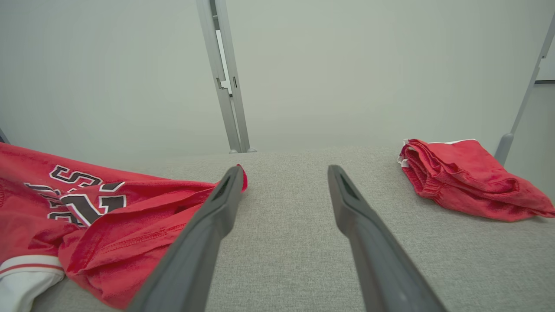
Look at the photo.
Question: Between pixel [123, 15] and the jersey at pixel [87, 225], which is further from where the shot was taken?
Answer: Pixel [123, 15] is deeper.

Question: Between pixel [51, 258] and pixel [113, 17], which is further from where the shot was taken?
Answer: Pixel [113, 17] is deeper.

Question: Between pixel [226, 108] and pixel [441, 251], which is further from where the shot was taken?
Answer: Pixel [226, 108] is deeper.

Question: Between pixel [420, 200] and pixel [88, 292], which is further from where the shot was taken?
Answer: Pixel [420, 200] is deeper.

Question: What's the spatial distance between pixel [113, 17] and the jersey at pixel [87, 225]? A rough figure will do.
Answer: Roughly 28 inches in a straight line.

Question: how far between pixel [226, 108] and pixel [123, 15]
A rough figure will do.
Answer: Looks like 16 inches.

